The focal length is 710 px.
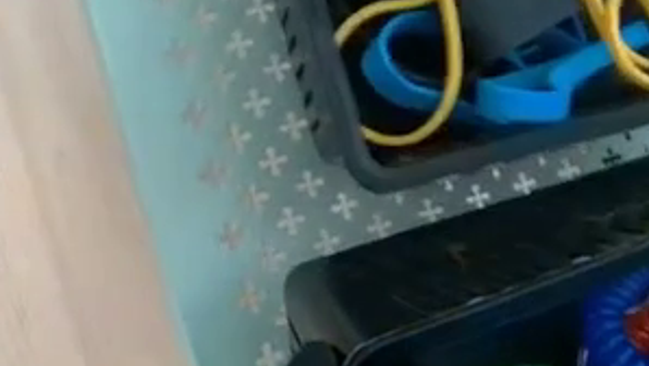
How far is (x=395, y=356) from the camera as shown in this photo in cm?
9.7

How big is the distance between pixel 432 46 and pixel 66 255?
0.20 meters

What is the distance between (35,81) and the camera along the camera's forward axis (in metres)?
0.32

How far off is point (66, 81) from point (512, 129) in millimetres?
221

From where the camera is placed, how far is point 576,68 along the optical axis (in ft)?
0.61

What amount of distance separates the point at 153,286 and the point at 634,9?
22.1cm

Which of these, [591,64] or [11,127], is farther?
[11,127]

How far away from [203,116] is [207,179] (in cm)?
1.6

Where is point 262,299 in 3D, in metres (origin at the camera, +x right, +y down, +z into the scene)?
(-0.016, 0.030, 0.179)

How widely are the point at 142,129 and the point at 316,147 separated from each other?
0.149 feet

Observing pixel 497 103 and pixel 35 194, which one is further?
pixel 35 194

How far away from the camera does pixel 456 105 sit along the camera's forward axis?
17.6 cm

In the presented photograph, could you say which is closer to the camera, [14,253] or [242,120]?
[242,120]

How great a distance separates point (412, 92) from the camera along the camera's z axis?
17.1 centimetres

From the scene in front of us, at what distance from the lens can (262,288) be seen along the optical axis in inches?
7.05

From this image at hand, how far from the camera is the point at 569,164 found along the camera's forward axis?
21.8 centimetres

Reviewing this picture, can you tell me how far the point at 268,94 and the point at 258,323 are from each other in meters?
0.06

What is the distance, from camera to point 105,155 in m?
0.32

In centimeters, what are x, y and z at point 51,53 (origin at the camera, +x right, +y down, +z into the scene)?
(-12.4, -5.9, 32.1)

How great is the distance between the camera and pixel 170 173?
0.18 meters

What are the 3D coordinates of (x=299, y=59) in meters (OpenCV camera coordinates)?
(-0.007, -0.031, 0.182)
